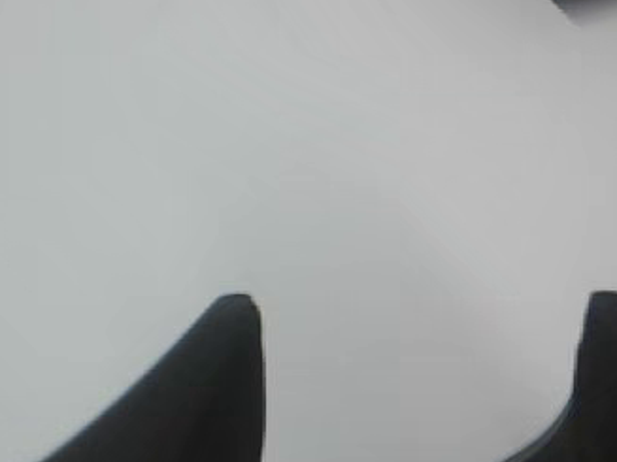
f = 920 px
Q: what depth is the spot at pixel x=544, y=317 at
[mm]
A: Around 345 mm.
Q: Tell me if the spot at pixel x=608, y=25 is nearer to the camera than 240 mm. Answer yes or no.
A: no
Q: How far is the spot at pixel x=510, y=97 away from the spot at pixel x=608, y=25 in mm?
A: Around 63 mm.
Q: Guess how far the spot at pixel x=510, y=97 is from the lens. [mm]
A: The spot at pixel x=510, y=97 sits about 395 mm away.
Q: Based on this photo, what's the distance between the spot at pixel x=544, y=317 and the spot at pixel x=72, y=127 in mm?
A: ~217 mm
